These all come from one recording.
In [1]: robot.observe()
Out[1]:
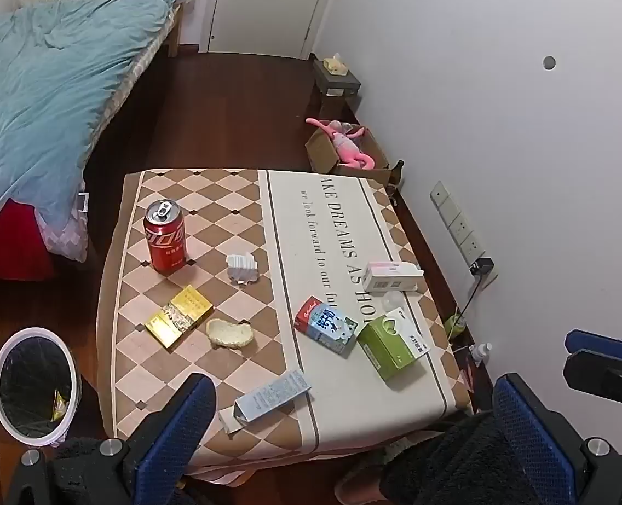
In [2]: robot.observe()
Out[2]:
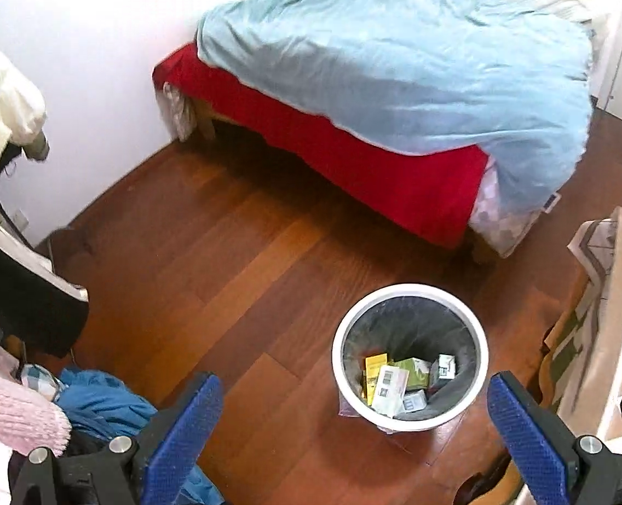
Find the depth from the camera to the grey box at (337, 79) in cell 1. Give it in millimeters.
~1629 mm

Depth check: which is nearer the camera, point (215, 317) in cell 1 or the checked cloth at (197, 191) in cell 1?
Point (215, 317) in cell 1

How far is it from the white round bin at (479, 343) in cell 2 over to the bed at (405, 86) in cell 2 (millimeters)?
~507 mm

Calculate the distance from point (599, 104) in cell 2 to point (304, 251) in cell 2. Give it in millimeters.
~2502 mm

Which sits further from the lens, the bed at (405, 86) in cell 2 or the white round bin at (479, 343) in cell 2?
The bed

